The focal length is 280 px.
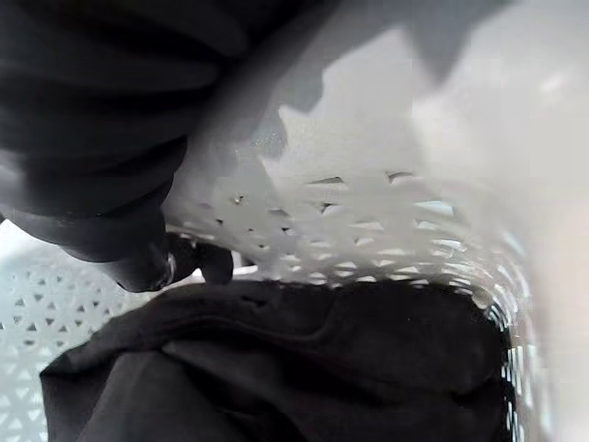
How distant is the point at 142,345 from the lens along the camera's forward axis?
4.82 inches

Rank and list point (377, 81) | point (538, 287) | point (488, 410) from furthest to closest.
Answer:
1. point (488, 410)
2. point (538, 287)
3. point (377, 81)

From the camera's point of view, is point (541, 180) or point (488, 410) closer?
point (541, 180)

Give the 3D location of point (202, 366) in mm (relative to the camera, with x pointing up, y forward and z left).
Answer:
(-56, 117, 35)

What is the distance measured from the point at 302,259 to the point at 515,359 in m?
0.08

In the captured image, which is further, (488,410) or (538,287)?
(488,410)

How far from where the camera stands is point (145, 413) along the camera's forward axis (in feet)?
0.34

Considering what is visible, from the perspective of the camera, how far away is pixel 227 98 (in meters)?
0.06

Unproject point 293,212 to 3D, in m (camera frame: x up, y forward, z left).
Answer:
(0.006, 0.082, -0.002)

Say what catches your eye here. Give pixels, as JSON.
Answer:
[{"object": "black garment", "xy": [276, 358]}]

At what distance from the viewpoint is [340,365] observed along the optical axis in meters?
0.12

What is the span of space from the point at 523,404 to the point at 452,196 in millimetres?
79

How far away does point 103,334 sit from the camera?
5.40 inches

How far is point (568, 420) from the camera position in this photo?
66 mm

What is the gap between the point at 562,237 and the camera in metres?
0.06

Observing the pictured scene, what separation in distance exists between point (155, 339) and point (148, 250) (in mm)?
65

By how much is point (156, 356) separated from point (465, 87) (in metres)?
0.14

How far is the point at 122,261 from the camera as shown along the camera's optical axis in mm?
81
